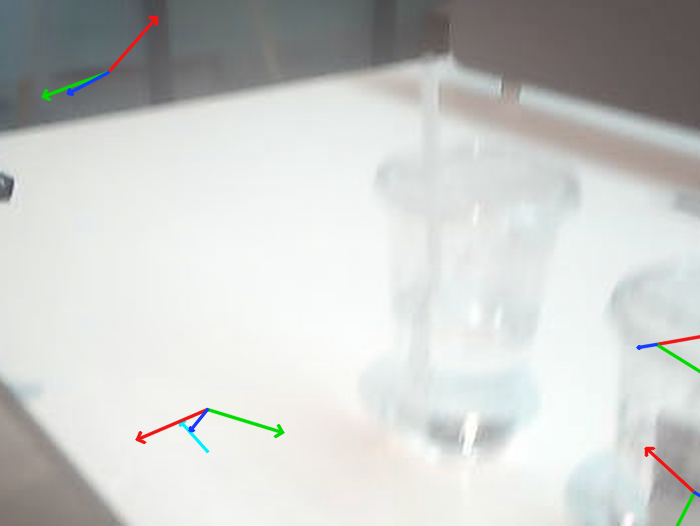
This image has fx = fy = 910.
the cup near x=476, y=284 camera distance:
41.6cm.
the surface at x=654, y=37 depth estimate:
92.1cm.
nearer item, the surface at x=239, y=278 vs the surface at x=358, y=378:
The surface at x=358, y=378.
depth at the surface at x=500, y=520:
42.5cm.
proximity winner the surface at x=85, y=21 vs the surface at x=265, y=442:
The surface at x=265, y=442.
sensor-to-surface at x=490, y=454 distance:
47.0cm.
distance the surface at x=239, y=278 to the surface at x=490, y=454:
25.3cm.
